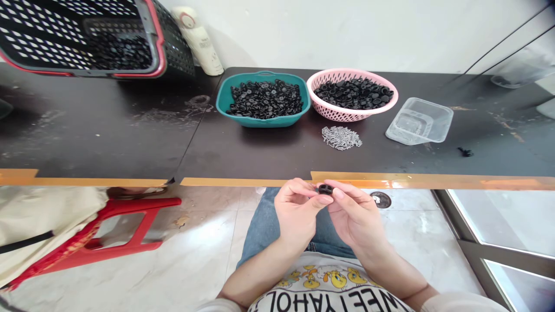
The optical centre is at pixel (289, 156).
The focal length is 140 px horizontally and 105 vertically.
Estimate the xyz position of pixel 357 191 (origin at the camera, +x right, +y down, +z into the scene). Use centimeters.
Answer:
(9.4, 6.4, 18.9)

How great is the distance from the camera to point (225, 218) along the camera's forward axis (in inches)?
36.59

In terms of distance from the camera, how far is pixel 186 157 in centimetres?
32.8

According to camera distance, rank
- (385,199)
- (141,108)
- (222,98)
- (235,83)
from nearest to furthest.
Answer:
(222,98)
(235,83)
(141,108)
(385,199)

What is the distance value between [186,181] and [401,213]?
140.2cm

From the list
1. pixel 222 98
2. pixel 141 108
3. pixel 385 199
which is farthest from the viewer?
pixel 385 199

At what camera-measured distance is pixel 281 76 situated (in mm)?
375

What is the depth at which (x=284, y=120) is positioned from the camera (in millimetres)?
312

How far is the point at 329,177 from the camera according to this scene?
1.023ft

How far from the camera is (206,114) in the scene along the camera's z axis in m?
0.400

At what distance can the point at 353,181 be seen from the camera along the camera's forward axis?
30.9 cm

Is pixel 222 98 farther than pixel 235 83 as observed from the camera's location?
No

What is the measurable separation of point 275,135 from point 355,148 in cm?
21.6

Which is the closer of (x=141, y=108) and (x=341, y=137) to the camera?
(x=341, y=137)

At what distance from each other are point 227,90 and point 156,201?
1.164 metres

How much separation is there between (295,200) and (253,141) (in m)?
0.230

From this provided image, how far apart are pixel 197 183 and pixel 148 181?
0.358 ft

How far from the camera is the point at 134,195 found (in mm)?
841

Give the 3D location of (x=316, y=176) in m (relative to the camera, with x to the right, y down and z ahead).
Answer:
(0.060, 0.060, 0.312)

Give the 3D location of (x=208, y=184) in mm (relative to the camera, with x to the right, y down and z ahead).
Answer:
(-174, 80, 293)

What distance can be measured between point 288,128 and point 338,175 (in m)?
0.209

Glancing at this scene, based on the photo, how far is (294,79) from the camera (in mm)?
367
